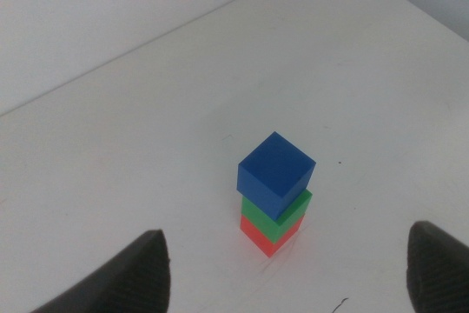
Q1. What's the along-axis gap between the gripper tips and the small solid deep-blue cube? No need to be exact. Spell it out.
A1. twenty-one centimetres

